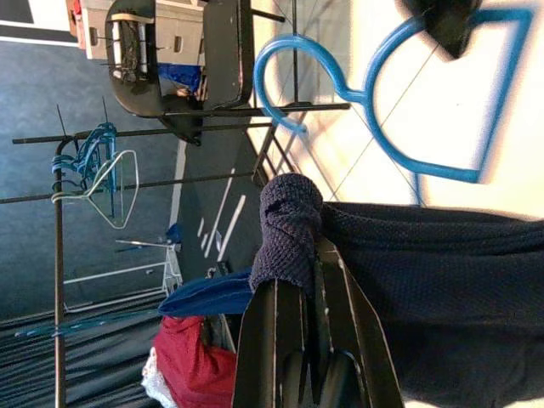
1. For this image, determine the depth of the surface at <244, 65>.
about 100 cm
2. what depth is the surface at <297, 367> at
about 6 cm
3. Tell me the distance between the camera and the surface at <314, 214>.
about 9 cm
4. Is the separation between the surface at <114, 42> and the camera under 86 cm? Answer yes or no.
no
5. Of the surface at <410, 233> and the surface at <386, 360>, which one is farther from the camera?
the surface at <410, 233>
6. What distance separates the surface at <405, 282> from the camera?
about 10 cm
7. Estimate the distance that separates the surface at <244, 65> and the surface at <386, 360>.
about 104 cm
